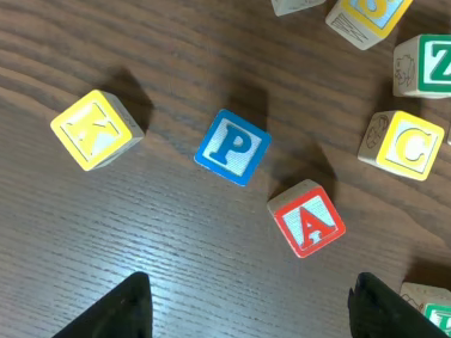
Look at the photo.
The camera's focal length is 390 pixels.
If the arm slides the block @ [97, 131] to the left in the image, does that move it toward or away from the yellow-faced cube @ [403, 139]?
away from
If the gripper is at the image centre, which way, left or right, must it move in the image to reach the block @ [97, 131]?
left
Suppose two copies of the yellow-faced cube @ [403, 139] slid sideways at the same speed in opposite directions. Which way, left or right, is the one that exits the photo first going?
right
